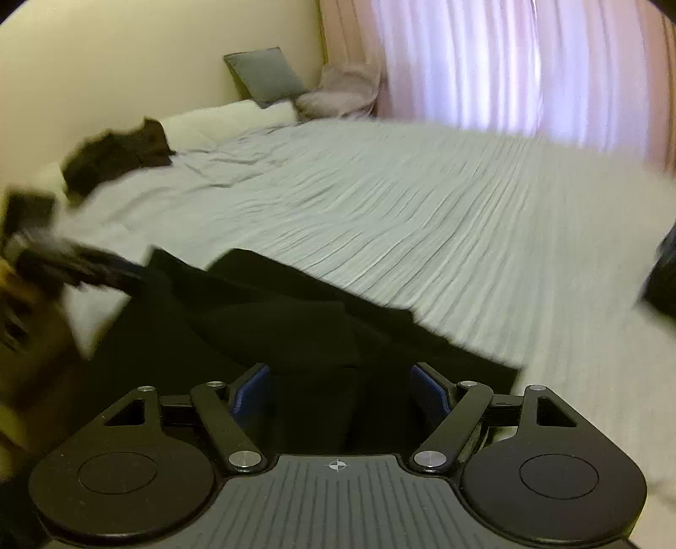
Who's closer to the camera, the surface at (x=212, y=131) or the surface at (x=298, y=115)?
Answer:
The surface at (x=212, y=131).
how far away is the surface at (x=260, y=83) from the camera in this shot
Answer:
142 centimeters.
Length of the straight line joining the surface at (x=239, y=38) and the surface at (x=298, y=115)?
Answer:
62 centimeters.
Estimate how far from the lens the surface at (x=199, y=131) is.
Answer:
122 centimeters.
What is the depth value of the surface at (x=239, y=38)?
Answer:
127 centimeters.
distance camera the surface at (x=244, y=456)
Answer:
6 centimeters.
